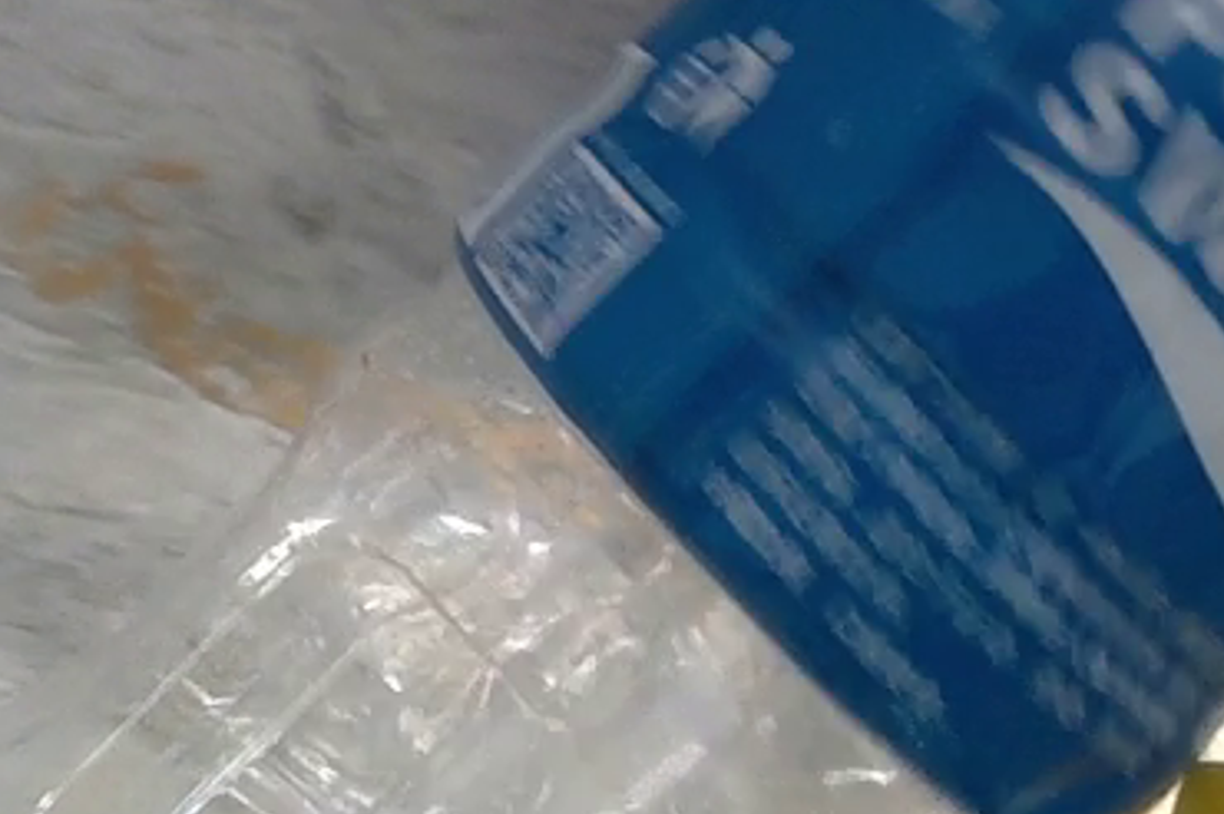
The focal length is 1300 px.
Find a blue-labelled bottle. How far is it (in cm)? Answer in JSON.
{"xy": [1020, 299], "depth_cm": 7.4}
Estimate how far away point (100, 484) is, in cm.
13.5
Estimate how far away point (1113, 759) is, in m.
0.08
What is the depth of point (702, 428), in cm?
7.9
